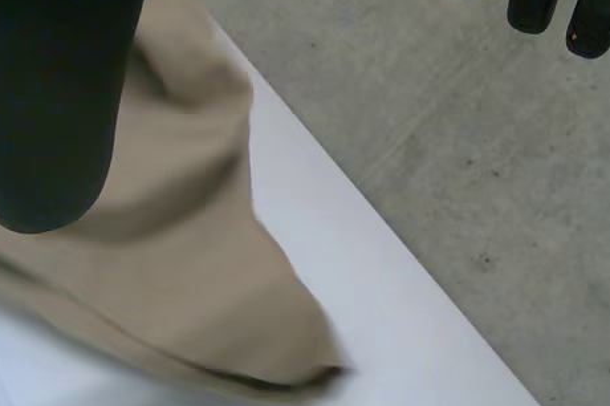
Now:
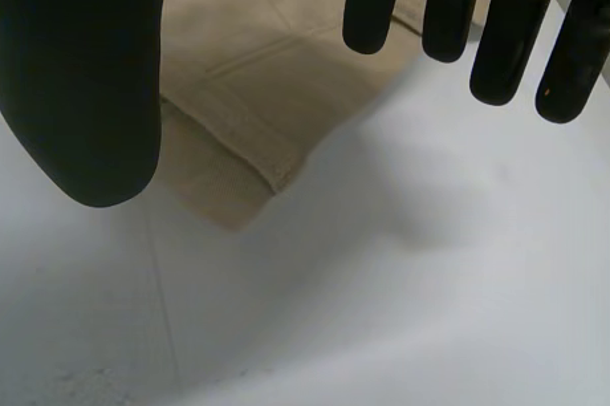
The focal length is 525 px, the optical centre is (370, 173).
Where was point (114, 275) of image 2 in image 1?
out of view
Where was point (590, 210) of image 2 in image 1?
[371, 360]
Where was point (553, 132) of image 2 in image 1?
[336, 308]
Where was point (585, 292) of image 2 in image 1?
out of view
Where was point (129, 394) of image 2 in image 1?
out of view
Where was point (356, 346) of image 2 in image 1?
out of view
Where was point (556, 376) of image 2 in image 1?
out of view
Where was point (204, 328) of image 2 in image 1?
out of view
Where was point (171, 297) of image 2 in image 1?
out of view
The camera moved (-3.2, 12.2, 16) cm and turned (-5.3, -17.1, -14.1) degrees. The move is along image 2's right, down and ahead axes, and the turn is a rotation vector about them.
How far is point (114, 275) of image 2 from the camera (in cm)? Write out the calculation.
In image 1: out of view, so can't triangulate
Depth by eye ≈ 12.4 cm
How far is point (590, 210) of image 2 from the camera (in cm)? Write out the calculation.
In image 1: (371, 360)
Lens distortion: small
Corrected for the turn = (371, 360) rotated by (5.3, 17.1, 14.1) degrees = (488, 326)
Disparity in y = 326 - 210 = 116 px
Pixels from centre = 326 - 173 = 153 px
Depth = (focal length · move down - pixels from centre · move ahead) / disparity = (525 · 12.2 - 153 · 16) / 116 = (6405 - 2448) / 116 = 3957 / 116 = 34.1 cm
